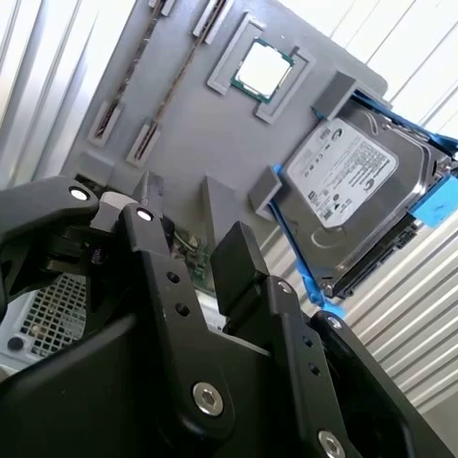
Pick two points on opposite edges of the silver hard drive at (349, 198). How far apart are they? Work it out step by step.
Physical size ~ 9.9 cm
Edges: (301, 254), (408, 132)
Size in the image = sqrt((408 - 301)**2 + (254 - 132)**2) = 162 px
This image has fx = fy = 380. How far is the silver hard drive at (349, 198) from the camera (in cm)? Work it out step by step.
Depth = focal length * physical size / size in the image = 380 * 9.9 / 162 = 23.2 cm
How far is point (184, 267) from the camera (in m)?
0.096
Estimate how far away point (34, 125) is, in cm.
33.0
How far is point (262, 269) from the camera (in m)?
0.131
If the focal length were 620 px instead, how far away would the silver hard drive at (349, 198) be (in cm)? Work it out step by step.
Depth = focal length * physical size / size in the image = 620 * 9.9 / 162 = 37.9 cm
